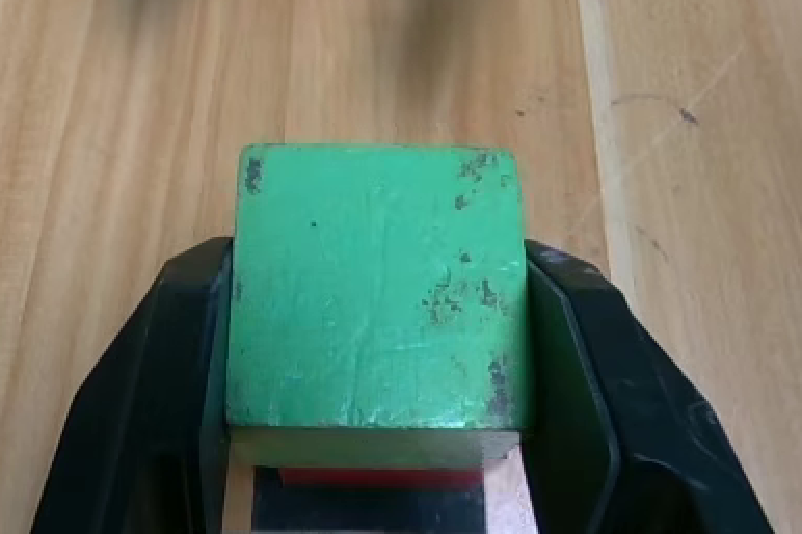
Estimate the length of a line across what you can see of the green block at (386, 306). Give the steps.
True span ≈ 3.9 cm
Edge pixels: (231, 306), (526, 306)
Span in the image = 526 - 231 = 295 px
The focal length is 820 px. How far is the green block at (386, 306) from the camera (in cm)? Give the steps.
Distance from the camera = focal length × true span / span in the image = 820 × 3.9 / 295 = 10.8 cm
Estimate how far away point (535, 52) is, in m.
0.226
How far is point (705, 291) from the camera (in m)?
0.194
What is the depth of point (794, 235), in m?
0.201
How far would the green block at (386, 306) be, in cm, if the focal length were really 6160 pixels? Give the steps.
Distance from the camera = focal length × true span / span in the image = 6160 × 3.9 / 295 = 81.4 cm
